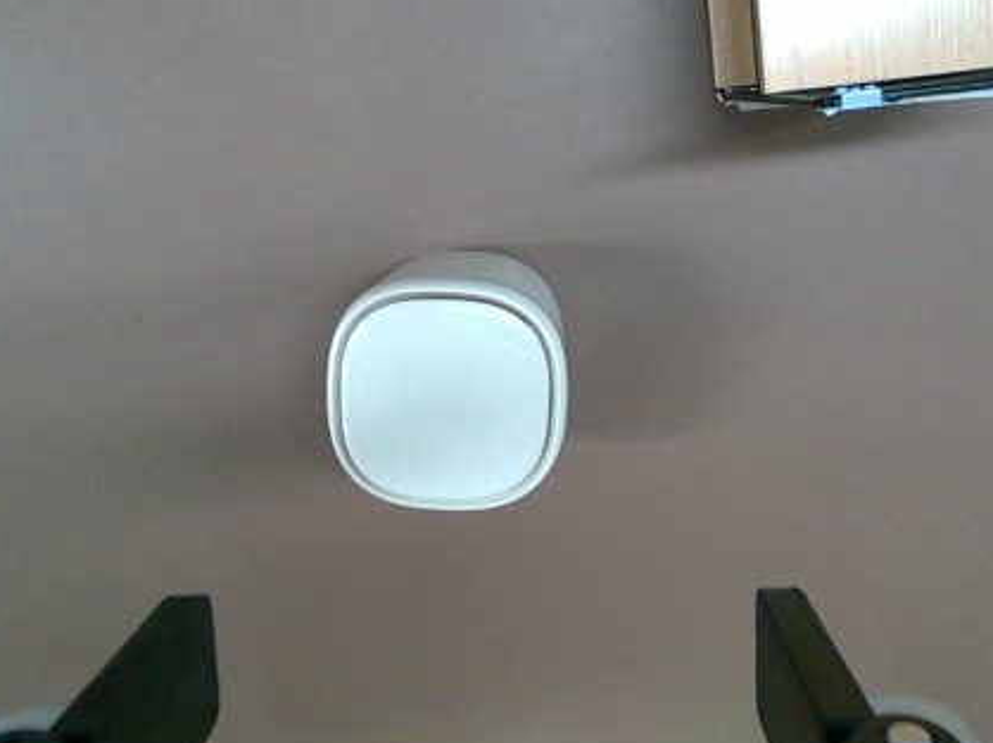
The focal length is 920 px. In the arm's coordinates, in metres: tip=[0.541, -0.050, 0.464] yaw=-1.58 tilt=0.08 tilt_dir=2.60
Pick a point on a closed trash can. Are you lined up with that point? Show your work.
Closed trash can: pixel (450, 392)
Where the gripper would land: (567, 213)
Error right in the image ≈ -0.063 m
Error up in the image ≈ -0.082 m
Image right, in the arm's axes = (cos(yaw), sin(yaw)) = (cos(-1.58), sin(-1.58)) = (-0.009, -1.000)
Image up, in the arm's axes = (-sin(yaw), cos(yaw)) = (1.000, -0.009)
Move = error right × image right + error up × image up = -0.063 × (-0.009, -1.000) + (-0.082) × (1.000, -0.009) = (-0.081, 0.064) m
Target = tip + move = (0.541, -0.050) + (-0.081, 0.064) = (0.460, 0.014) m
Length of the move = √((-0.081)² + 0.064²) = 0.103 m
Lined up (within 0.02 m)? 0.103 ≥ 0.02, so no
